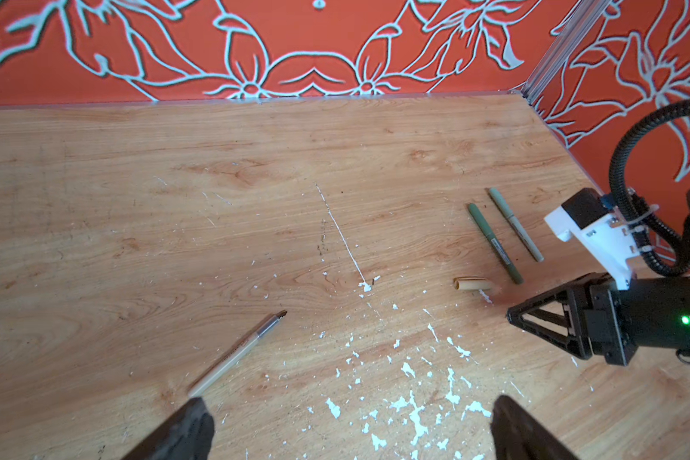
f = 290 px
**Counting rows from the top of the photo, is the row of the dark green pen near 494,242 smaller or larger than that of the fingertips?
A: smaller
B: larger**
A

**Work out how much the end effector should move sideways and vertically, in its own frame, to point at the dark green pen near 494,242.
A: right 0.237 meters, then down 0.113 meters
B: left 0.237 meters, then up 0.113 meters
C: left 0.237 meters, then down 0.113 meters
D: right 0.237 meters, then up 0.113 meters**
A

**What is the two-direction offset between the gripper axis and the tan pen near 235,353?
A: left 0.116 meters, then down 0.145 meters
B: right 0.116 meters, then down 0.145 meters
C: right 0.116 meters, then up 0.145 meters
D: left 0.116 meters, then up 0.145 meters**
A

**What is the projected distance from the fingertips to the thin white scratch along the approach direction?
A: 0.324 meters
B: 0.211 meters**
A

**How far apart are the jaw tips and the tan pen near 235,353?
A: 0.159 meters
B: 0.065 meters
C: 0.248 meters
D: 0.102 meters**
C

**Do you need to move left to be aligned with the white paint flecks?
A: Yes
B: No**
B

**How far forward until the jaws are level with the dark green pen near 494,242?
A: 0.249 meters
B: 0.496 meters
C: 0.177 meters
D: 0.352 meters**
D

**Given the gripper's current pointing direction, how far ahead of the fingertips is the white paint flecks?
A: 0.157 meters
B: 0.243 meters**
A

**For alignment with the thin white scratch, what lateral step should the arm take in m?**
Left 0.010 meters

